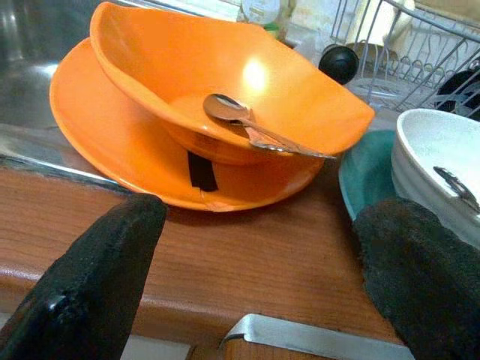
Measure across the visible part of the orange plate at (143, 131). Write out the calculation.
Actual span: about 16.9 cm
Endpoints: (52, 84), (276, 200)
Apparent span = sqrt((276 - 52)^2 + (200 - 84)^2) = 252 px
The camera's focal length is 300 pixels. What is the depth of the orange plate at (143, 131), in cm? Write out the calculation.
Depth = focal length * actual span / apparent span = 300 * 16.9 / 252 = 20.1 cm
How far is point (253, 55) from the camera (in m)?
0.28
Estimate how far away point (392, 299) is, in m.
0.08
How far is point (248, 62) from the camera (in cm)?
27.6
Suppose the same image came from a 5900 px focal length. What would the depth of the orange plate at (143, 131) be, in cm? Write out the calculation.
Depth = focal length * actual span / apparent span = 5900 * 16.9 / 252 = 395.7 cm
